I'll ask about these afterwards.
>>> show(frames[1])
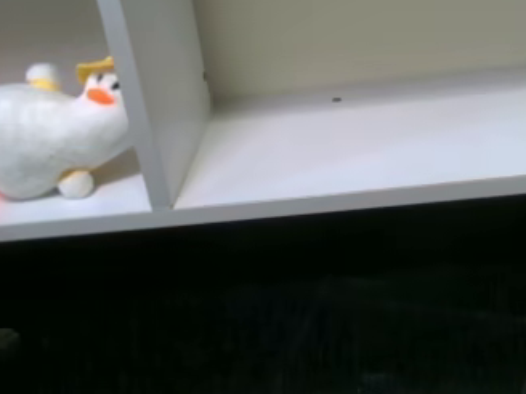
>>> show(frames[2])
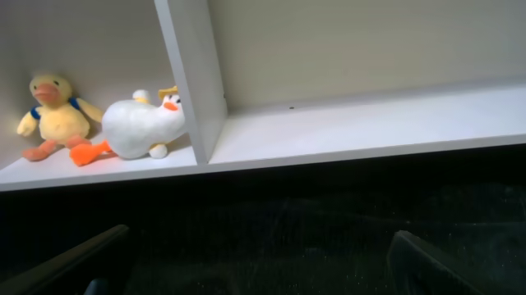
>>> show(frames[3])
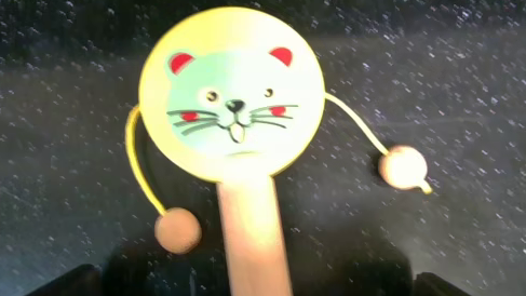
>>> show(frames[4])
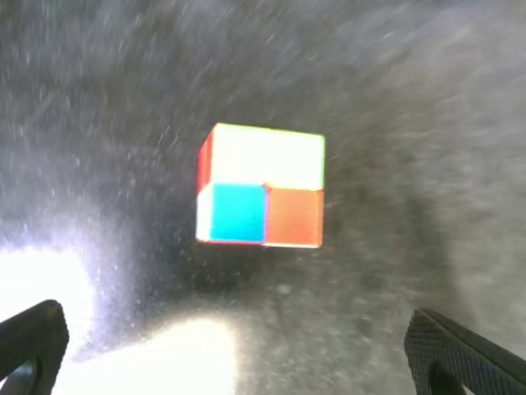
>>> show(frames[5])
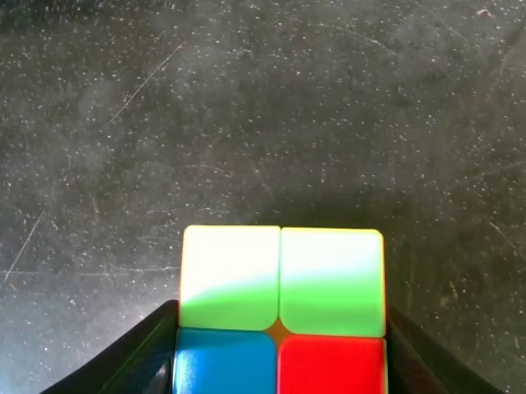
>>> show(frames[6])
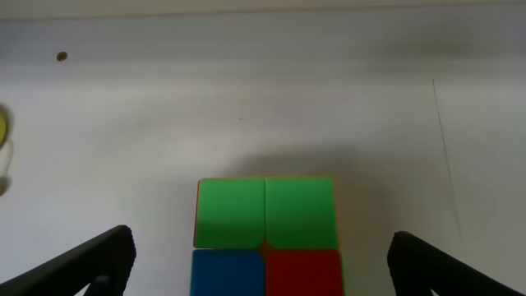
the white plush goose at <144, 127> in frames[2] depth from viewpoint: 0.326 m
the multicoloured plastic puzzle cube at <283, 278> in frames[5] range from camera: 0.084 m
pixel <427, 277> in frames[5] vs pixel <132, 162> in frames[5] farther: pixel <132, 162> in frames[5]
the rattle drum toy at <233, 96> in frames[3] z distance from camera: 0.090 m
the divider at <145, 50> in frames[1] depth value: 0.308 m
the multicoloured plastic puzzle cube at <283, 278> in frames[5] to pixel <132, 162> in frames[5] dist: 0.098 m
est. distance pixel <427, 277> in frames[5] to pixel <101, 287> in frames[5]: 0.126 m
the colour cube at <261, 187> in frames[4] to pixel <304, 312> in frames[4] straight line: 0.091 m
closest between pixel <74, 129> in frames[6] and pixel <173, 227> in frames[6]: pixel <173, 227> in frames[6]
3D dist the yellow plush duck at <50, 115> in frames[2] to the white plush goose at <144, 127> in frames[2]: 0.184 m
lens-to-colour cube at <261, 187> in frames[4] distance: 0.156 m
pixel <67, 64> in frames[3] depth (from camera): 0.104 m
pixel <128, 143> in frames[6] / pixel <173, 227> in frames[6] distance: 0.065 m
